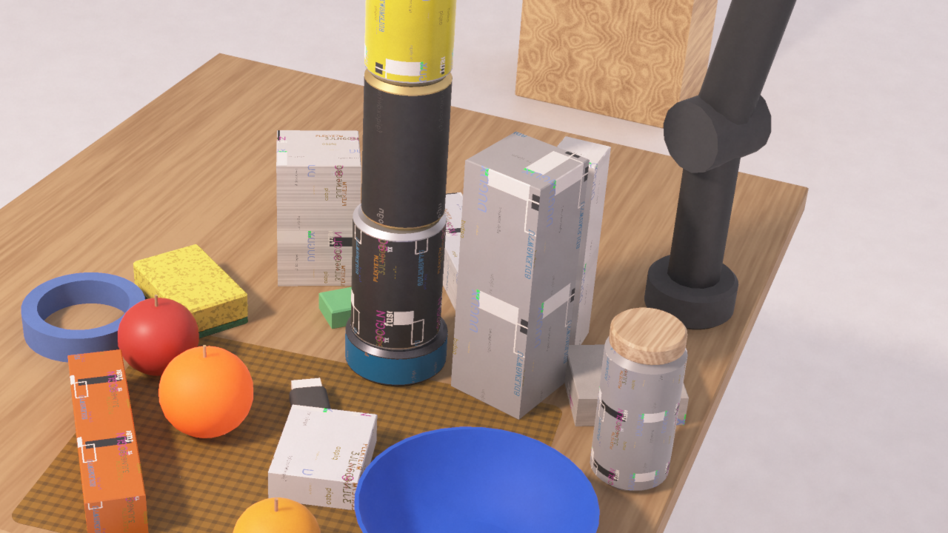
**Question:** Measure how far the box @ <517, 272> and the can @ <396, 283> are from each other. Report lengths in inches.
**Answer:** It's about 4 in.

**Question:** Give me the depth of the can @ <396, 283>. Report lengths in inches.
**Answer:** 47 in or so.

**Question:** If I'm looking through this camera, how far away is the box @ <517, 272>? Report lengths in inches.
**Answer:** Maybe 45 in.

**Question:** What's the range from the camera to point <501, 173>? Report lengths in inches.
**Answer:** Looks like 44 in.

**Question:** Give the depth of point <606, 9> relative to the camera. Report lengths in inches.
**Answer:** Roughly 117 in from the viewpoint.

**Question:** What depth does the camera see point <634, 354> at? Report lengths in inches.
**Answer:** It's 42 in away.

